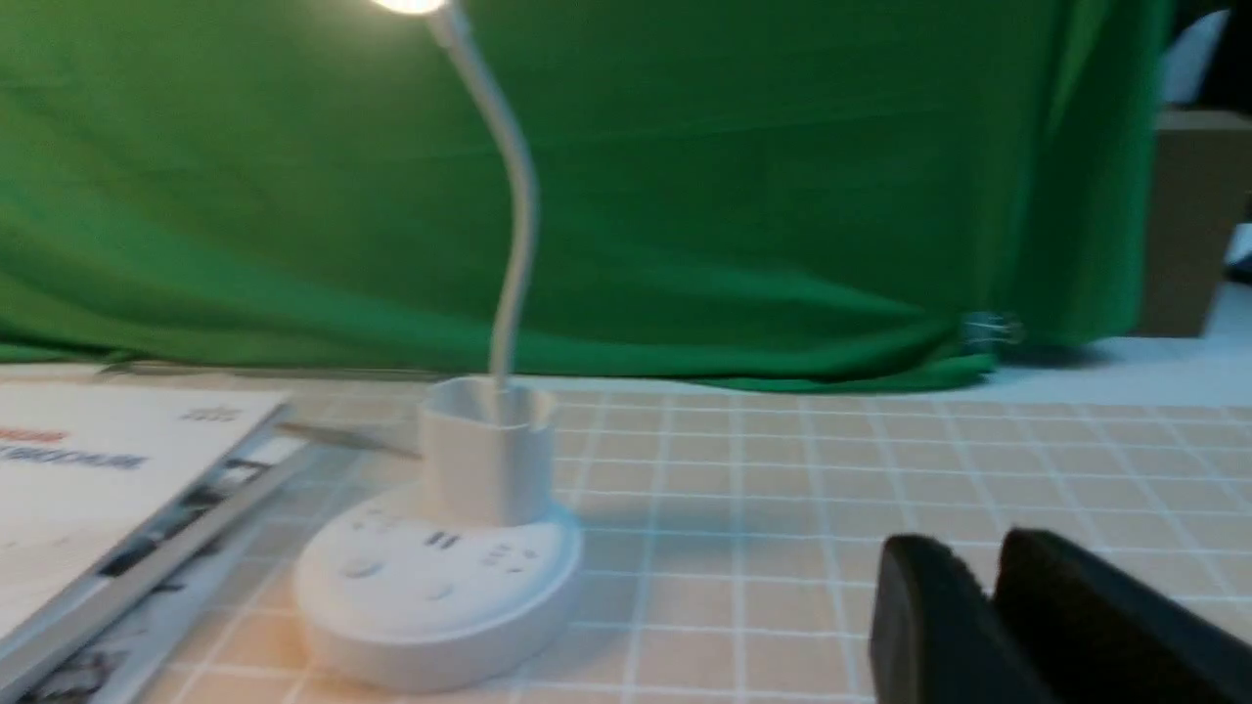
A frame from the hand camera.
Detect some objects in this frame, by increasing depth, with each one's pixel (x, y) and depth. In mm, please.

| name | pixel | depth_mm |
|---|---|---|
| white desk lamp | [456, 579] | 389 |
| magazine | [142, 603] | 417 |
| magazine | [86, 472] | 452 |
| green cloth | [788, 195] | 616 |
| brown cardboard box | [1202, 177] | 651 |

